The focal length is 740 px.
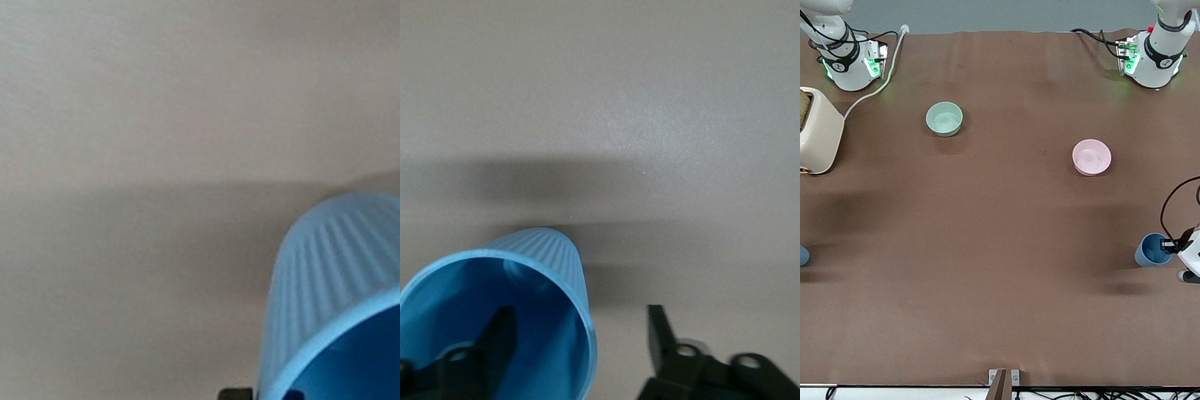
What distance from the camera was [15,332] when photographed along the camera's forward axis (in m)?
0.264

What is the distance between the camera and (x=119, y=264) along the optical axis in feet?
0.839

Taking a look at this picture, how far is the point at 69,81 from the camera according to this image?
24.0cm

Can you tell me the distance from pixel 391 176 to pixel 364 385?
6.8cm

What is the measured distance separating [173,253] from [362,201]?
0.068 metres

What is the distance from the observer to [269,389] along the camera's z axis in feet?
0.435

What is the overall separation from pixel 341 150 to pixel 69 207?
0.091m

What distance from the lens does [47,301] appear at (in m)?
0.261

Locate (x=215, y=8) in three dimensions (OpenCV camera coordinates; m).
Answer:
(0.005, -0.060, 0.231)

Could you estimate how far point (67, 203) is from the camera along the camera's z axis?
251 millimetres

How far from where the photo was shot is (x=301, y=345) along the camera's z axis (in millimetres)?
124

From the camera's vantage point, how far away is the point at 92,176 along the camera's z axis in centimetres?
24.8

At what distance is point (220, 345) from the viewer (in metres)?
0.261

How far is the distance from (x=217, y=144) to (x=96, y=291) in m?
0.065

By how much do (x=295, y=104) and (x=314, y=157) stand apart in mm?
19

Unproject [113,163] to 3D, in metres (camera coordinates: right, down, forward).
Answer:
(-0.027, -0.012, 0.246)

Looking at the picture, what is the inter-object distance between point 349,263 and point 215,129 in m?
0.101

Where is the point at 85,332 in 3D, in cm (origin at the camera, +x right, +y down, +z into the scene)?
(-3.8, 4.5, 26.3)
